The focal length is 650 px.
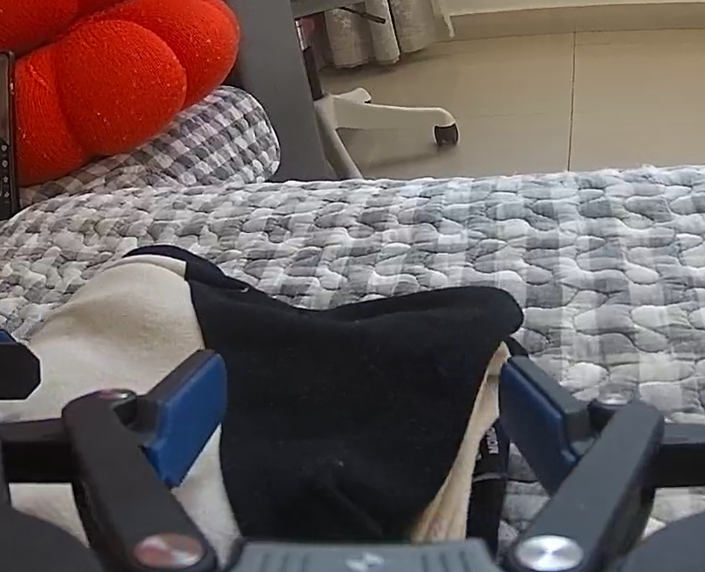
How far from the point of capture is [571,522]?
0.213ft

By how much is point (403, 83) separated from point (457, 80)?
16.0 cm

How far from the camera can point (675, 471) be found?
0.084m

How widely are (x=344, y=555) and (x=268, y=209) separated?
36.1 cm

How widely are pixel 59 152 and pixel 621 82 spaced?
148.3cm

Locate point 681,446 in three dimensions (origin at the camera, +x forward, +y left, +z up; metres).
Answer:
(0.084, -0.047, -0.025)

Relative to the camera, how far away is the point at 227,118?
739 millimetres

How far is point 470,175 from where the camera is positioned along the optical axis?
1296 millimetres

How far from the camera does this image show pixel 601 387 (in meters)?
0.226

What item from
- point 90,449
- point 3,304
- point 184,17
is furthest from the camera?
point 184,17

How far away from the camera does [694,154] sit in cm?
117.8

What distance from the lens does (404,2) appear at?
191.5cm

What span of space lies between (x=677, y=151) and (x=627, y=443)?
1.324m

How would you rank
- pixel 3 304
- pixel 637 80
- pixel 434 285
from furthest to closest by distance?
pixel 637 80 > pixel 3 304 > pixel 434 285

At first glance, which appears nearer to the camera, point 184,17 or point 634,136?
point 184,17

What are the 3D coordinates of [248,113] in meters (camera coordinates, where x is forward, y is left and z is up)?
(0.774, 0.130, 0.212)

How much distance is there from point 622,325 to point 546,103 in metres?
1.414

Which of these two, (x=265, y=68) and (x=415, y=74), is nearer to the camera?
(x=265, y=68)

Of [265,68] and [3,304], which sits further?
[265,68]

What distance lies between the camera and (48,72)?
1.755 feet

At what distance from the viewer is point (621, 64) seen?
1.665m

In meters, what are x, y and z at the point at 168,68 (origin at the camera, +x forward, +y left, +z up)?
(0.565, 0.174, 0.201)

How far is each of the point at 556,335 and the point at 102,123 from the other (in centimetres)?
45.3
